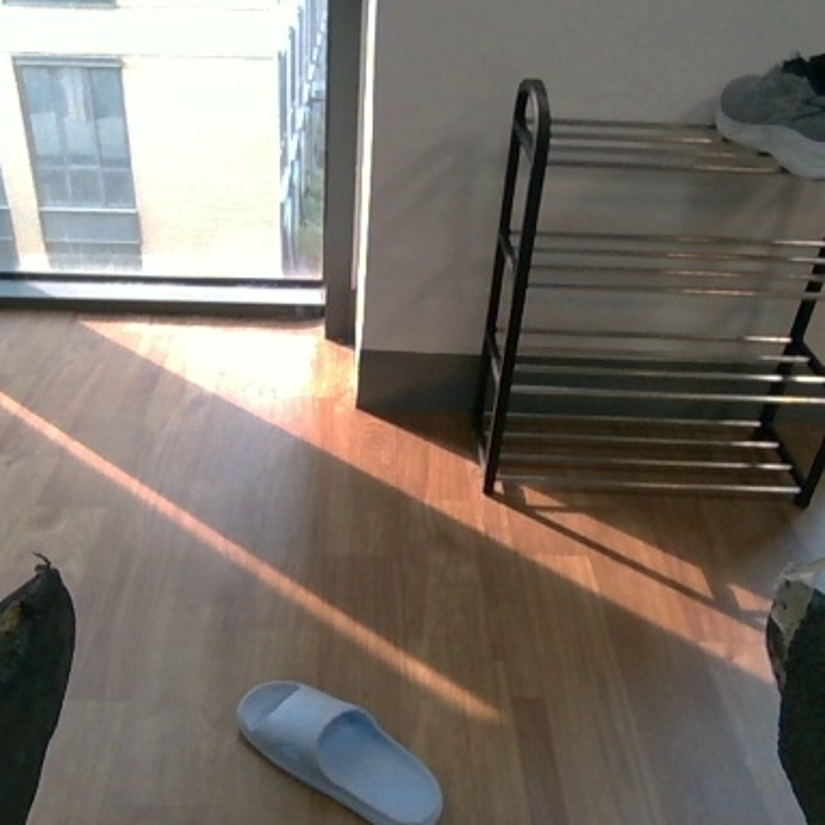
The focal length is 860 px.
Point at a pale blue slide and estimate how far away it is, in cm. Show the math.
Pixel: (322, 739)
Endpoints: (247, 693), (441, 811)
Apparent size = √((441 − 247)² + (811 − 693)²) = 227 px
Real size ≈ 22.4 cm
Distance = focal length × real size ÷ apparent size = 860 × 22.4 ÷ 227 = 84.9 cm
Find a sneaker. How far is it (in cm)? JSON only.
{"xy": [804, 115], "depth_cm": 86.9}
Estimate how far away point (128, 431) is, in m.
1.300
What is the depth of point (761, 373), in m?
1.296
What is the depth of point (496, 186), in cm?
111.9
